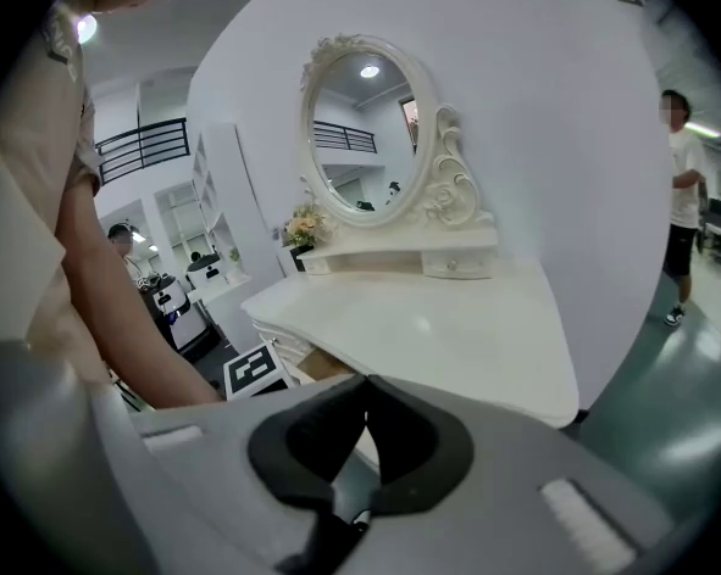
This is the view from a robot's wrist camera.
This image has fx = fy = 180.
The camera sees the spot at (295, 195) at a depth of 85.0 cm.
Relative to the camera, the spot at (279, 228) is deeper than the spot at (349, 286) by 37.0 cm.
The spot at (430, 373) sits 21.9 cm from the camera.
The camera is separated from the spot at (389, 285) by 48.8 cm.
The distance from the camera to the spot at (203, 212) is 144.2 cm.
